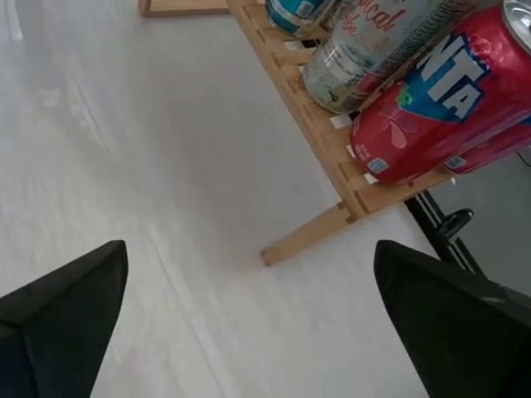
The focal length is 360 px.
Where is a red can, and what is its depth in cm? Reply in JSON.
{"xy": [496, 71], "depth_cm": 18.3}
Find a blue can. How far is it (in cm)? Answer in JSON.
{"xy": [287, 21], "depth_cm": 30.3}
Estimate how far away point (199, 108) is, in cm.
46.9
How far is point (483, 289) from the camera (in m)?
0.075
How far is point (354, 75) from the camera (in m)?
0.253
